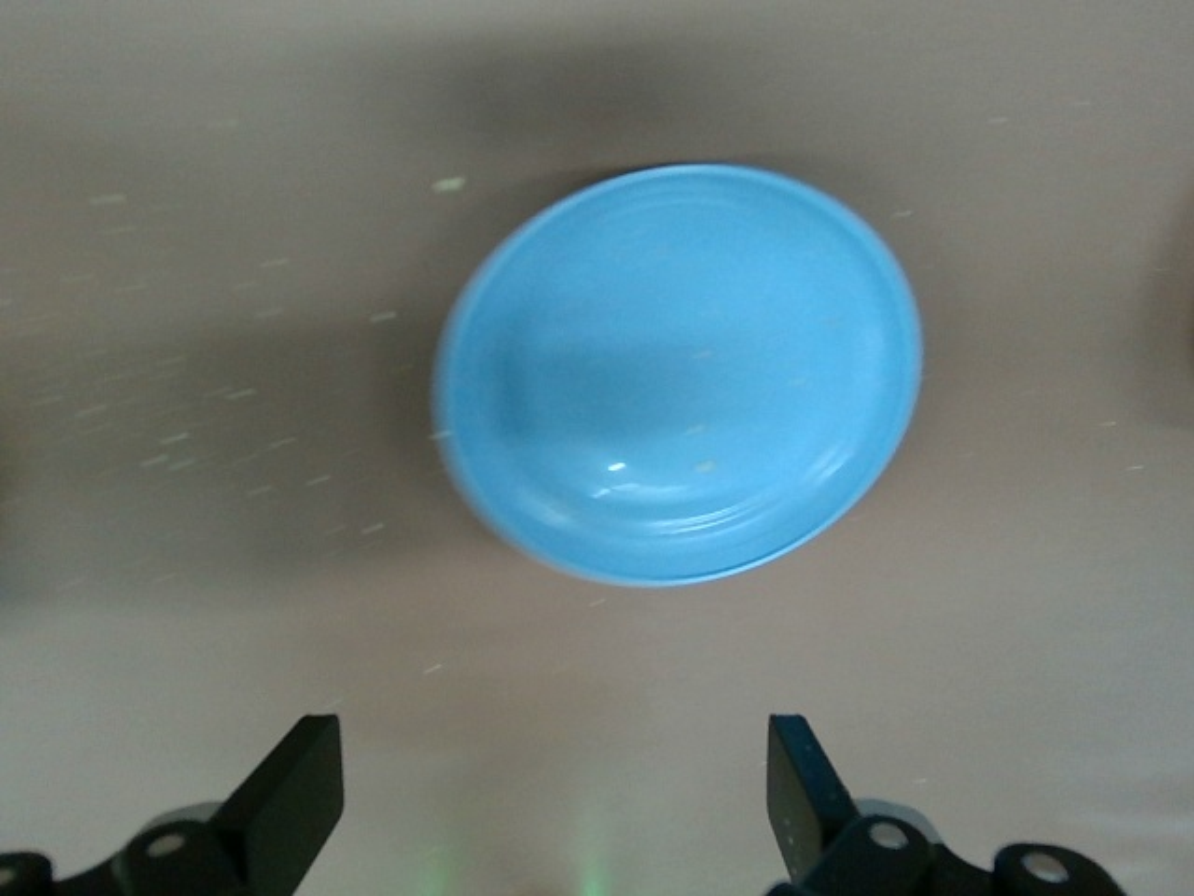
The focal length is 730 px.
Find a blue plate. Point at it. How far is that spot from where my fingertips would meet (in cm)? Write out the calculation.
Where the fingertips would meet: at (557, 729), depth ≈ 16.4 cm
Blue plate: at (678, 368), depth ≈ 31.8 cm
Ahead = object depth - fingertip depth = 31.8 - 16.4 = 15.4 cm
Right of the fingertips ≈ 4.3 cm
Down from the fingertips ≈ -10.1 cm
Distance = sqrt(ahead^2 + right^2 + down^2) = sqrt(15.4^2 + 4.3^2 + (-10.1)^2) = 18.9 cm
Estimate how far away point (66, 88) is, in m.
0.247
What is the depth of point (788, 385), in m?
0.325
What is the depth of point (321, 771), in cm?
14.1
